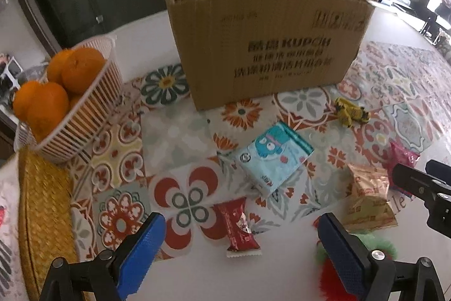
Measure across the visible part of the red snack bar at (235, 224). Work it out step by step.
True size ~ 5.7 cm
Edge pixels: (229, 200), (244, 256)
Apparent size = sqrt((244 - 229)**2 + (256 - 200)**2) = 58 px
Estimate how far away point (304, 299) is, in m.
0.164
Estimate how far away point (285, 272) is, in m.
0.177
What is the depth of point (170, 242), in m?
0.190
